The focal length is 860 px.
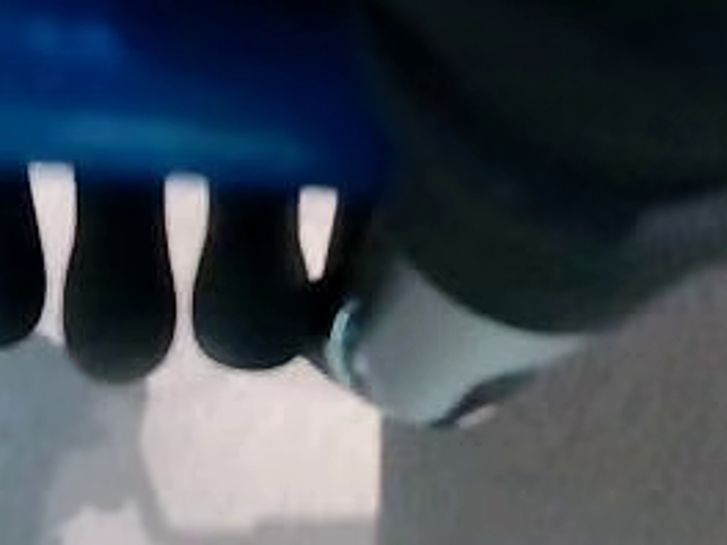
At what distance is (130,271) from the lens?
126 millimetres

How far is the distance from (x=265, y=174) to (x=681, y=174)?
1.75 inches

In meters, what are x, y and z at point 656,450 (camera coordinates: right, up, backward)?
(0.177, -0.112, -0.561)

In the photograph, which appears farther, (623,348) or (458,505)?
(623,348)

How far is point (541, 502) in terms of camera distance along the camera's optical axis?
1.690 feet

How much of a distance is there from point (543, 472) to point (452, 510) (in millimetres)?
65

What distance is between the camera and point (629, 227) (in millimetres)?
78

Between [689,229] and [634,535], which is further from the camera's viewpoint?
[634,535]

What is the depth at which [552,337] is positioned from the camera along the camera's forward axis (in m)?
0.096

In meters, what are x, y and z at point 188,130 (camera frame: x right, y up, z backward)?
(-0.018, 0.014, -0.090)

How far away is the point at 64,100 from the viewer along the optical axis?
0.080m

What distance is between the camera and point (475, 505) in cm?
49.3

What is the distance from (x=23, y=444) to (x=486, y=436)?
0.259 metres

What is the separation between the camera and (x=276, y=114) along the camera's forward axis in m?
0.094

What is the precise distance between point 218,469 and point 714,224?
14.58 inches

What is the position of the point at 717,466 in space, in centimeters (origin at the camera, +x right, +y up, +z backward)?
(22.1, -12.6, -58.5)

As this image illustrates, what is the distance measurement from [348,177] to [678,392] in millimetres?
514

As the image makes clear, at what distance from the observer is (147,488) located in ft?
1.314

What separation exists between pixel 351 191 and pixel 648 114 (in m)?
0.047

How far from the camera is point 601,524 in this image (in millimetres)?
536

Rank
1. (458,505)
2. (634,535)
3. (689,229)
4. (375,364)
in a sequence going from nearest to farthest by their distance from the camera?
1. (689,229)
2. (375,364)
3. (458,505)
4. (634,535)

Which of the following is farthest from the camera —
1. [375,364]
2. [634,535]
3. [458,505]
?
[634,535]
